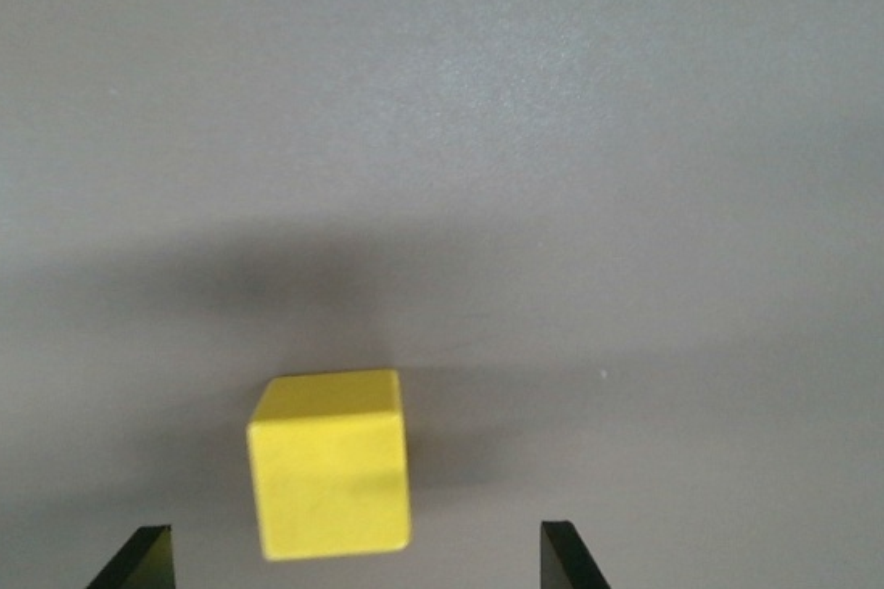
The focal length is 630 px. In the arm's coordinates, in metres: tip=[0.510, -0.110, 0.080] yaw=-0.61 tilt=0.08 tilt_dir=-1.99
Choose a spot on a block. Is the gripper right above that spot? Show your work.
Block: pixel (332, 465)
Where the gripper would land: (361, 470)
Error right in the image: about -0.010 m
Error up in the image: about 0.002 m
Image right, in the arm's axes = (cos(yaw), sin(yaw)) = (cos(-0.61), sin(-0.61)) = (0.820, -0.573)
Image up, in the arm's axes = (-sin(yaw), cos(yaw)) = (0.573, 0.820)
Move = error right * image right + error up * image up = -0.010 * (0.820, -0.573) + 0.002 * (0.573, 0.820) = (-0.007, 0.007) m
Goal = tip + move = (0.510, -0.110) + (-0.007, 0.007) = (0.503, -0.103) m
Length of the move = sqrt((-0.007)^2 + 0.007^2) = 0.010 m
Lined up (within 0.02 m)? 0.010 < 0.02, so yes
